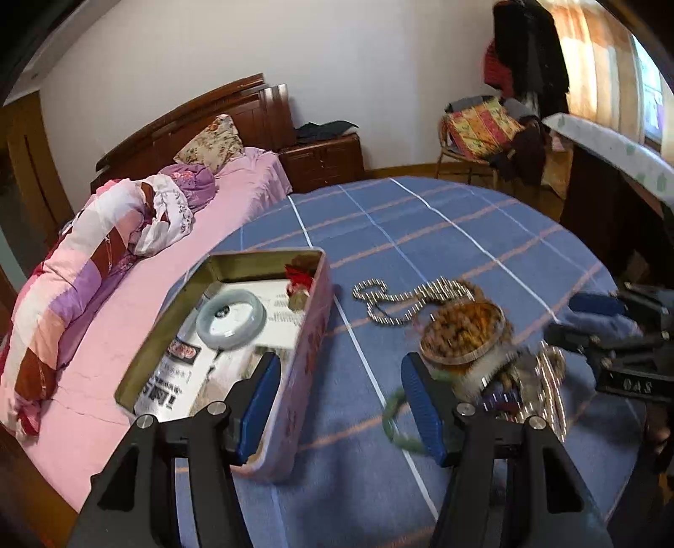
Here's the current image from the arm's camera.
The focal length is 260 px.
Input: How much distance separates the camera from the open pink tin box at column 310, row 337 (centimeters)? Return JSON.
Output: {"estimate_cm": 18.9}
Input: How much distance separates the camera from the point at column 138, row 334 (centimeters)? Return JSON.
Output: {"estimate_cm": 48.0}
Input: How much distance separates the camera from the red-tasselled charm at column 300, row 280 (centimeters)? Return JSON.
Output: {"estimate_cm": 26.5}
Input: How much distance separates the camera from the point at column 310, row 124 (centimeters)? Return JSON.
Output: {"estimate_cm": 167.1}
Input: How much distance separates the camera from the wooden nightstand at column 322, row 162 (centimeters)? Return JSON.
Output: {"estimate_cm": 156.3}
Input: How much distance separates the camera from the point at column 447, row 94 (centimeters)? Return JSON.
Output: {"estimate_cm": 153.9}
